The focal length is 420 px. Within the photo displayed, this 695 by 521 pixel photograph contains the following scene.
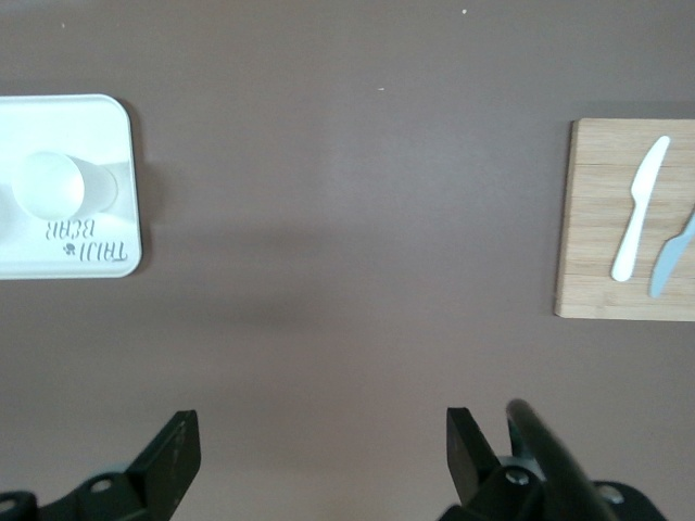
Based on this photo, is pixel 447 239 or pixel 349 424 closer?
pixel 447 239

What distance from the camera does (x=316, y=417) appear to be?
1.829 feet

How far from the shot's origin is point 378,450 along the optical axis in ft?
1.845

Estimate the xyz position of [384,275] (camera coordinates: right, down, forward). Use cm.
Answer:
(4.3, 1.6, 52.7)

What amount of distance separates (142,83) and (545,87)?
18.83 inches

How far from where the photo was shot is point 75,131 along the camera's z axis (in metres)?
0.508

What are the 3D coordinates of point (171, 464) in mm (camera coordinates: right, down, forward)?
(-54, 61, 125)

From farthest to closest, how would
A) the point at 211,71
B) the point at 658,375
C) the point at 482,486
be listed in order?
the point at 658,375, the point at 211,71, the point at 482,486

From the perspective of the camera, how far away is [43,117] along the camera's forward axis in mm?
507

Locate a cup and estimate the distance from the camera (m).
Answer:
(51, 182), 0.469 m

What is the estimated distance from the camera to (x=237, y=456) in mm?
569

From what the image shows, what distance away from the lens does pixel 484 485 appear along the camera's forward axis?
10.2 centimetres

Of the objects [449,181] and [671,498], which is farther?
[671,498]

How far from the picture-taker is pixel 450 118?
0.497 m

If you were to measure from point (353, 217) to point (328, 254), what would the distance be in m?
0.055

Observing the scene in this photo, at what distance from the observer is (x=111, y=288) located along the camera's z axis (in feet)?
1.767

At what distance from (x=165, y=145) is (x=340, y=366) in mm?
351

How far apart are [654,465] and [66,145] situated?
86.0 cm

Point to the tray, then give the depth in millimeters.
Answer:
(76, 255), 530 millimeters
